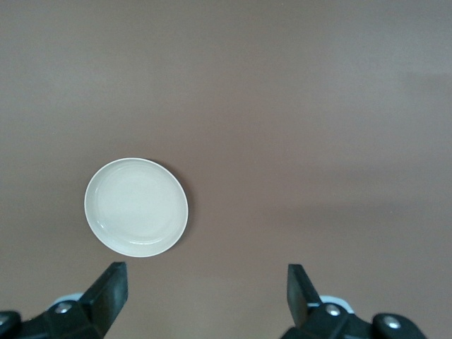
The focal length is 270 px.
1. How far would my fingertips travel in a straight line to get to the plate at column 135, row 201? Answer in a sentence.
It's 40.8 cm.
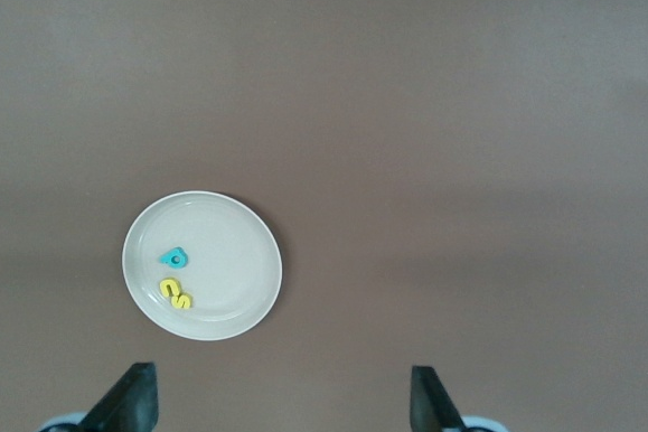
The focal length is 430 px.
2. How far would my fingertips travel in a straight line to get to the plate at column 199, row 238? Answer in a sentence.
It's 40.9 cm.
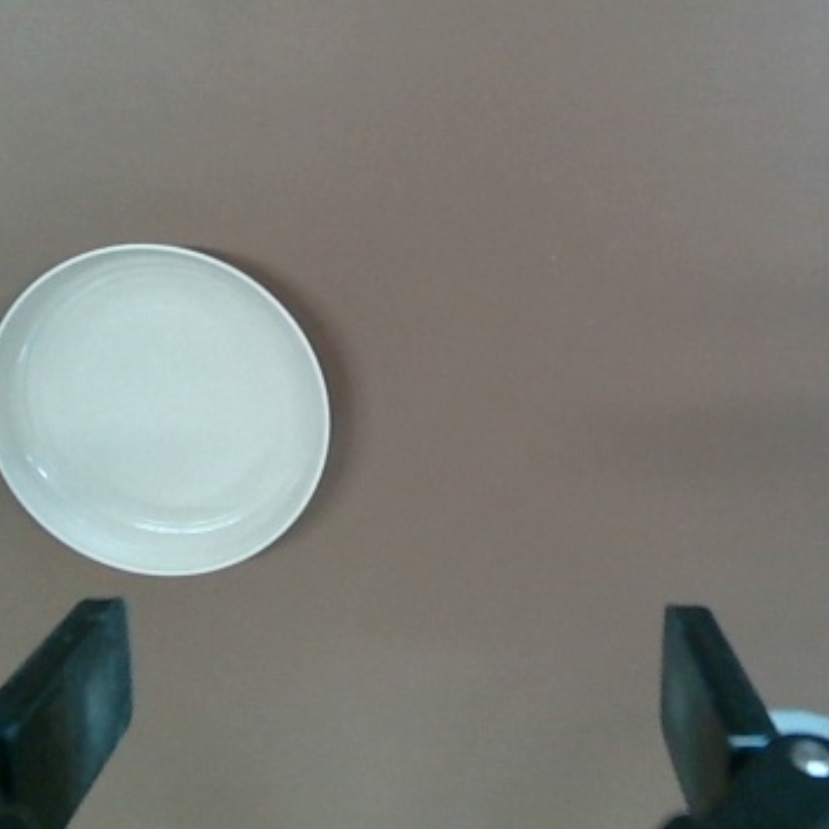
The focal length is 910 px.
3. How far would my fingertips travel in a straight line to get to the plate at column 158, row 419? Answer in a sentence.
It's 40.9 cm.
